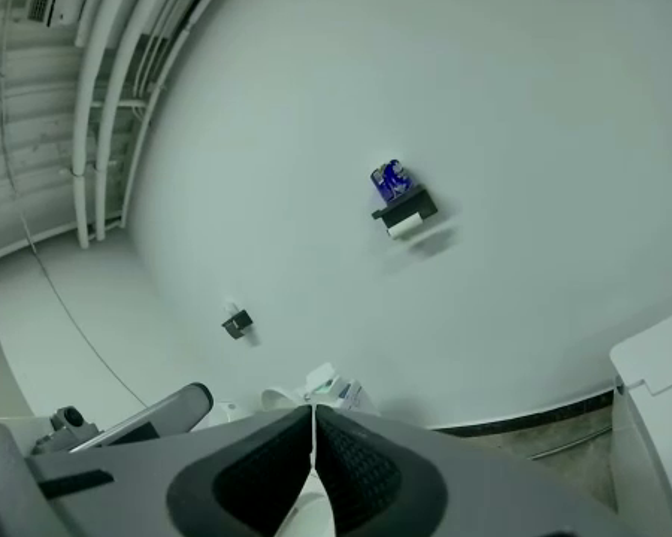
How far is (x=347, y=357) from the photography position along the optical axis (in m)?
1.028

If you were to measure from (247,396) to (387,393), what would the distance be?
1340 millimetres

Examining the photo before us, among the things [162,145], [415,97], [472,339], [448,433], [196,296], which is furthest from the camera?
[196,296]

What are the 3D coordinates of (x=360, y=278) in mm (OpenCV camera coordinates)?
(96, 37, 874)

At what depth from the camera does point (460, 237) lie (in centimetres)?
67.4

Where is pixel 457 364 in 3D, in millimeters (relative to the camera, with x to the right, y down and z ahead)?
(486, 367, 790)

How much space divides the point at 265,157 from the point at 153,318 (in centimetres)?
189.7

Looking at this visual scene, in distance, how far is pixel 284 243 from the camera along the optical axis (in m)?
0.983

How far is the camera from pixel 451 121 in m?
0.580

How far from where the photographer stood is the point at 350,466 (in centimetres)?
7.0

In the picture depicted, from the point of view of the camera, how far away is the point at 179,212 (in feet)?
4.169

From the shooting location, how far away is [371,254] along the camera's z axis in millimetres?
826

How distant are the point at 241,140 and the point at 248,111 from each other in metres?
0.136

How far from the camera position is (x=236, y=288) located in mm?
1237

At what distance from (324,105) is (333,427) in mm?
909

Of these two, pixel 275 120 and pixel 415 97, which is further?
pixel 275 120

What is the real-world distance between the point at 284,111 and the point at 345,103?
0.840 ft

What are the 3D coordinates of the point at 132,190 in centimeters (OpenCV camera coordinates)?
(-175.3, -74.2, 150.1)

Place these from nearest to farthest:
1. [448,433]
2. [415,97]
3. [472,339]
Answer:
[415,97], [472,339], [448,433]

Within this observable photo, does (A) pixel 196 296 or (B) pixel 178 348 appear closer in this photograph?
(A) pixel 196 296

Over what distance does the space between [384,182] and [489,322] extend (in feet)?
1.916

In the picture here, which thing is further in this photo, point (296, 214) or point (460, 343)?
point (296, 214)

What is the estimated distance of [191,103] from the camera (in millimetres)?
959
